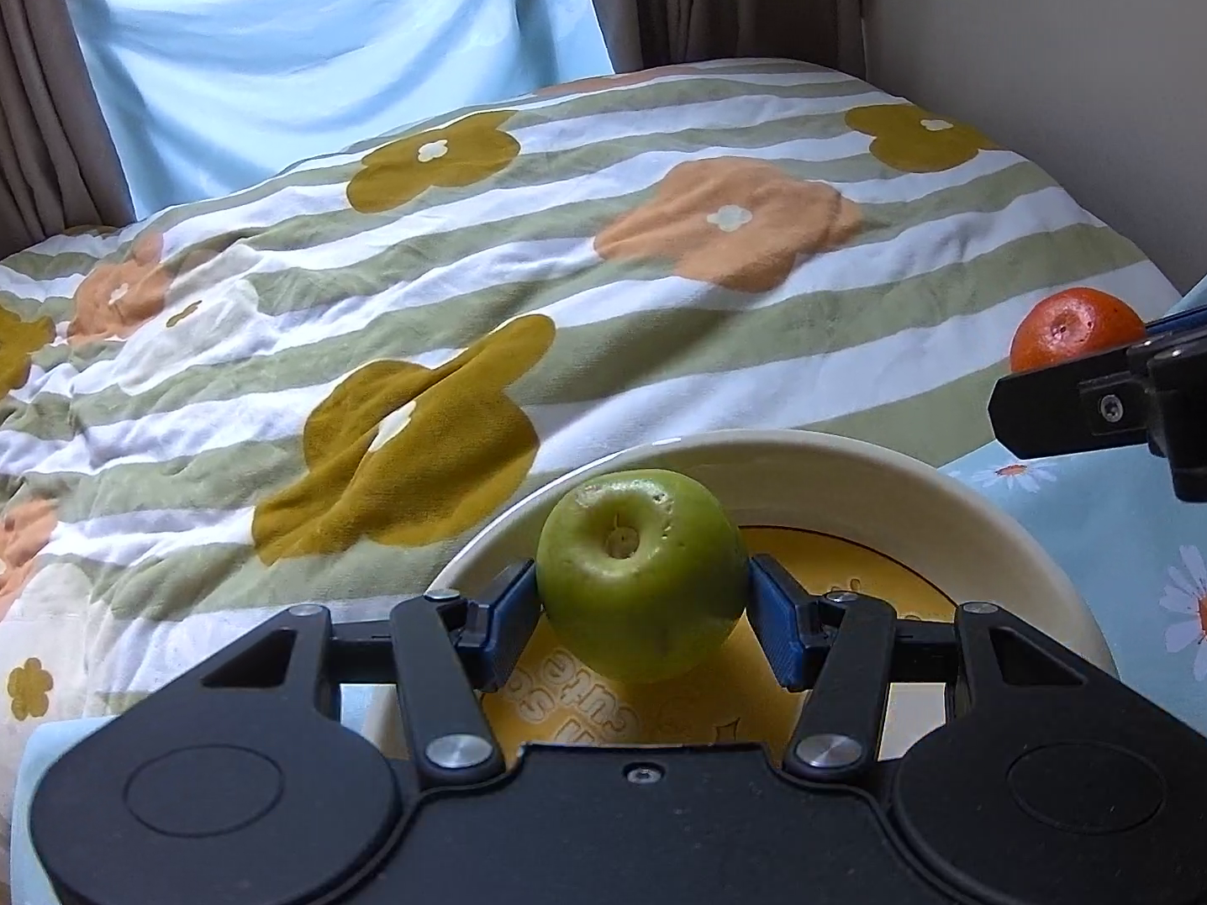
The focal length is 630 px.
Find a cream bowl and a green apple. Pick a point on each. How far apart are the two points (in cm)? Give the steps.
Cream bowl: pixel (974, 509), depth ≈ 16.4 cm
Green apple: pixel (642, 573), depth ≈ 12.8 cm
Difference in the image plane ≈ 9.7 cm
Depth difference = 16.4 - 12.8 = 3.6 cm
Total distance = sqrt(difference in the image plane^2 + depth difference^2) = sqrt(9.7^2 + 3.6^2) = 10.3 cm
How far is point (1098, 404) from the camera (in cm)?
8.9
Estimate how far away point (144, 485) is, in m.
0.50
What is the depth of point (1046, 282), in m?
0.52
